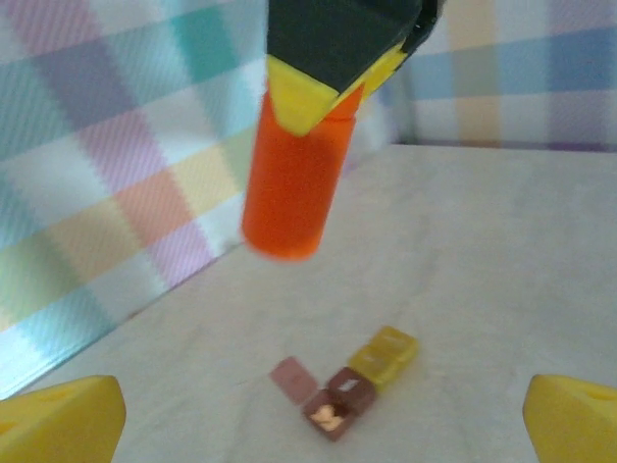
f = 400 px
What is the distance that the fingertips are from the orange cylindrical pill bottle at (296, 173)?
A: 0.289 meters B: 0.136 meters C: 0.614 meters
B
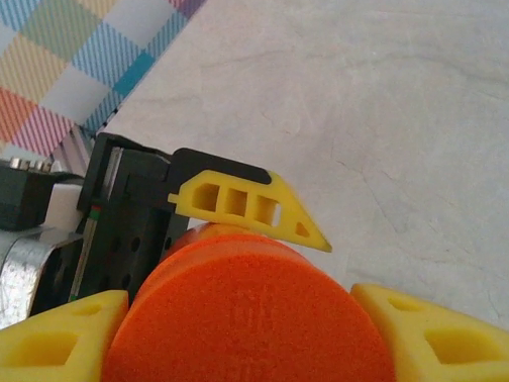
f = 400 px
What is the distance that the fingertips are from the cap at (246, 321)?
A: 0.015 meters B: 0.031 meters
B
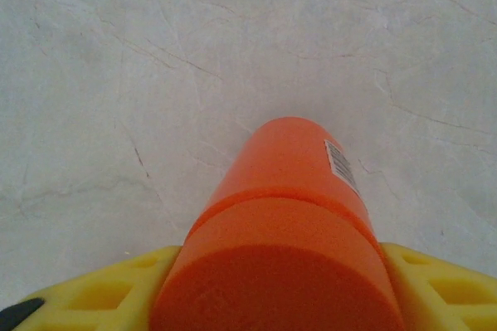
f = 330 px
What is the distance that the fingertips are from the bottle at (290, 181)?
0.028 meters
